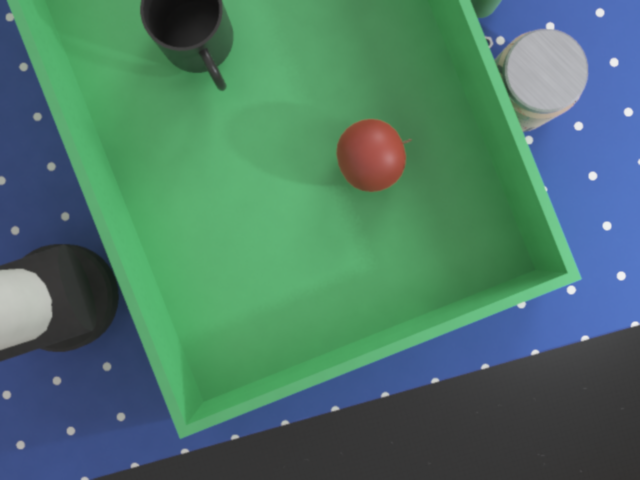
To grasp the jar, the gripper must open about 3 inches.
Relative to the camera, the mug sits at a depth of 35 inches.
